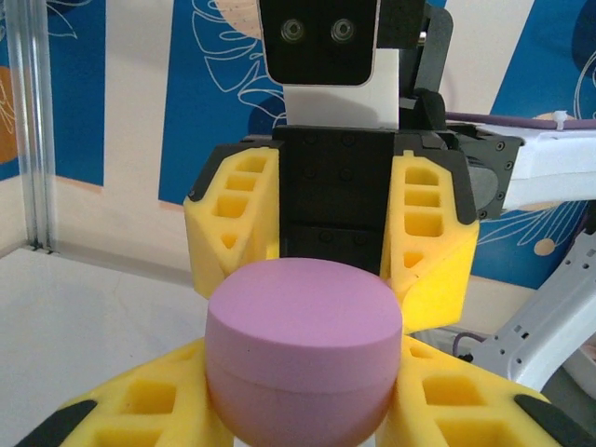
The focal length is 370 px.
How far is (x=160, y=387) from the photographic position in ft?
0.222

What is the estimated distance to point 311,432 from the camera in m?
0.061

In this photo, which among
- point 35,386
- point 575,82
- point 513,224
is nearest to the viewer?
point 35,386

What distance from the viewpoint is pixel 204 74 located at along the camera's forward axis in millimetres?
619

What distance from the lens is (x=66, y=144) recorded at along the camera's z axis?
0.689 m

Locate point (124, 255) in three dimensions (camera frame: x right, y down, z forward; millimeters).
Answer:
(-367, 72, 766)

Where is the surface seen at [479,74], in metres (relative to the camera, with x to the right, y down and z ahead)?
(0.289, -0.235, 0.582)

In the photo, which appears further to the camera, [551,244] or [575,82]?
[551,244]

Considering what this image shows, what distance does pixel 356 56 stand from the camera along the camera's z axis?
0.134 m

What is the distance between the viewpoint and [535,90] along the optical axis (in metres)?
0.583

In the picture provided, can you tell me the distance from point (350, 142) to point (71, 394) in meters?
0.484

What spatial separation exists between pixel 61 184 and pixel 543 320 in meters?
0.818

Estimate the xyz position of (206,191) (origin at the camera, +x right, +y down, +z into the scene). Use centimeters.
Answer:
(-3.1, -1.0, 12.1)

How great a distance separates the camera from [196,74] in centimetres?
62.1

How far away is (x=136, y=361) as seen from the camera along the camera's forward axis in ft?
1.662

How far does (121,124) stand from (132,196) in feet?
0.457

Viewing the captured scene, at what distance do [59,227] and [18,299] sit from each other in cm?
22.8

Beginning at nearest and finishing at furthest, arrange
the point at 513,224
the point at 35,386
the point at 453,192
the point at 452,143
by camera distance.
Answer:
the point at 453,192
the point at 452,143
the point at 35,386
the point at 513,224

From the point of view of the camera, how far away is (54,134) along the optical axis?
68.3 centimetres

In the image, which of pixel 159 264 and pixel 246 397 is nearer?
pixel 246 397

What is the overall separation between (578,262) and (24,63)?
0.842 metres

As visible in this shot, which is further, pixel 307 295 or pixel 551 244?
pixel 551 244

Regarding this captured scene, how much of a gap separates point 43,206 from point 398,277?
2.716 feet
